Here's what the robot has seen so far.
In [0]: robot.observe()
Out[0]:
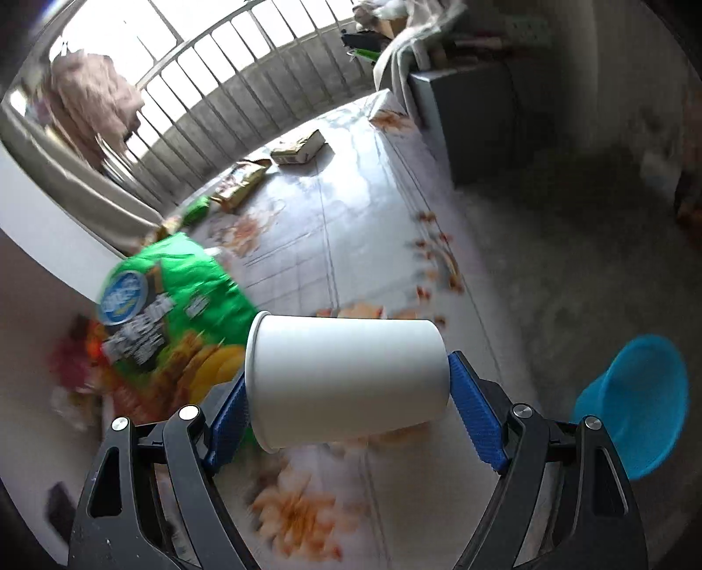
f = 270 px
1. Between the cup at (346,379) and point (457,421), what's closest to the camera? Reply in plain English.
The closer one is the cup at (346,379).
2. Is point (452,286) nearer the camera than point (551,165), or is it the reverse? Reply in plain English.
Point (452,286) is closer.
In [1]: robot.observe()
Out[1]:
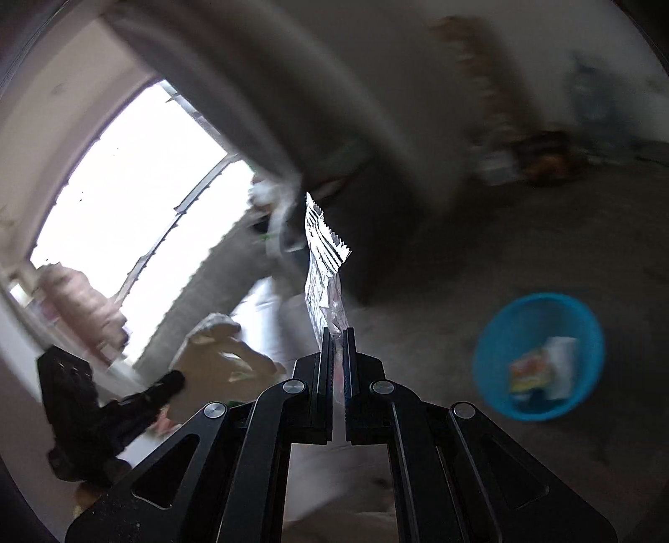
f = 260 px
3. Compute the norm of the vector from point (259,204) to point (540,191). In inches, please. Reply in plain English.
Approximately 62.5 inches.
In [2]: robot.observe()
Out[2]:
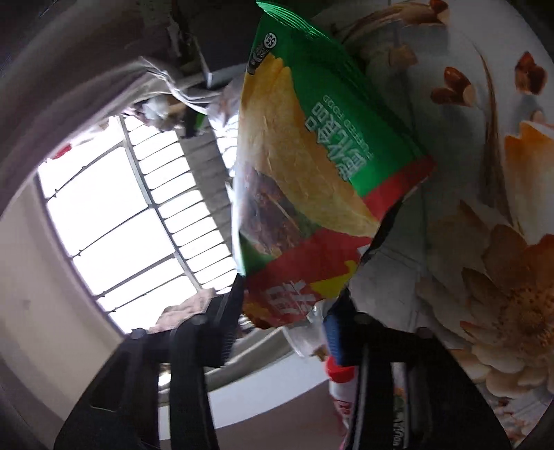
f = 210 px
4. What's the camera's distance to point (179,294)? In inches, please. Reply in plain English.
Roughly 79.4 inches from the viewpoint.
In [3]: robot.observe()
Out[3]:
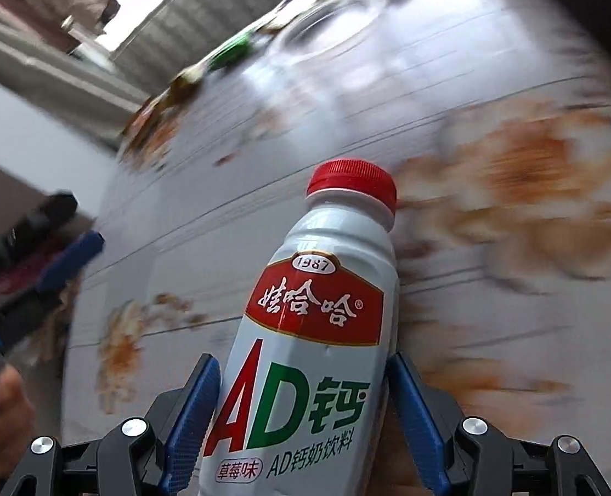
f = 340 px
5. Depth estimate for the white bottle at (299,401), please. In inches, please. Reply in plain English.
About 3.6 inches from the camera.
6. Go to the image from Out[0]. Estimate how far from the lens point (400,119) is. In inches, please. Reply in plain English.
Depth: 12.1 inches.
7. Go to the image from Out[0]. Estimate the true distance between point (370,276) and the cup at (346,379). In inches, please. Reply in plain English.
I'd say 4.1 inches.
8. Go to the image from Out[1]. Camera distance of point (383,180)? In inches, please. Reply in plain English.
It's roughly 42.3 inches from the lens.
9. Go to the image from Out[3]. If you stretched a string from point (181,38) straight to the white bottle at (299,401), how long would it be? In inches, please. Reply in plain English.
It's about 89.8 inches.
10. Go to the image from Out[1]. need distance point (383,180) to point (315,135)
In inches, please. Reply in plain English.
They're about 15.5 inches apart.
